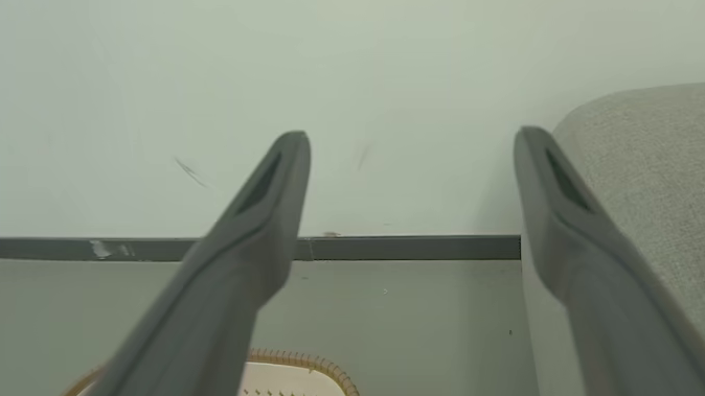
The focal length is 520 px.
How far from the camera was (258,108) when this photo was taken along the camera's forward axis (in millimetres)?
659

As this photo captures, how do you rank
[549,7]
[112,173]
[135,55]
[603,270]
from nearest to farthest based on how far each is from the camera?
[603,270] < [549,7] < [135,55] < [112,173]

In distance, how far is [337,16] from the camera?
22.15 inches

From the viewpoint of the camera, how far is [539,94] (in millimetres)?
584

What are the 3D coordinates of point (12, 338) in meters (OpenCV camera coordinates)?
(-0.479, 0.195, 0.780)

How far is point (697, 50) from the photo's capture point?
519mm

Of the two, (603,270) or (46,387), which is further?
(46,387)

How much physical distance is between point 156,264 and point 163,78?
0.333 m

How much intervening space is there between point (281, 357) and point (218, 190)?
12.53 inches

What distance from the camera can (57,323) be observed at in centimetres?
79.3

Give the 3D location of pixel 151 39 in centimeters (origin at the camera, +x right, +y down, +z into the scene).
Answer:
(-24.4, -19.3, 62.1)

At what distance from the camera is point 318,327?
0.722 m

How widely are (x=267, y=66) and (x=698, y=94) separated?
453 mm

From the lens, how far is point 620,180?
0.360 m

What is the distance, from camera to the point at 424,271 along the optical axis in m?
0.772

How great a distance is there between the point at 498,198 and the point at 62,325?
0.643m

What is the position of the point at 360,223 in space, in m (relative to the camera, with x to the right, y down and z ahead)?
(0.012, 0.034, 0.758)

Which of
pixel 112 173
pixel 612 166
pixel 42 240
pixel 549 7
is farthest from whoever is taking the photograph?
pixel 42 240

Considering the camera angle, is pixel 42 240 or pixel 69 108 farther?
pixel 42 240

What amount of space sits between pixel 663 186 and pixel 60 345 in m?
0.767

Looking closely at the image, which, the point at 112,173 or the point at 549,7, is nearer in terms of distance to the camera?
the point at 549,7

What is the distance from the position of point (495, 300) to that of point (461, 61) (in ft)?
1.088

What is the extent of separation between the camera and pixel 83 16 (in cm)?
61.6
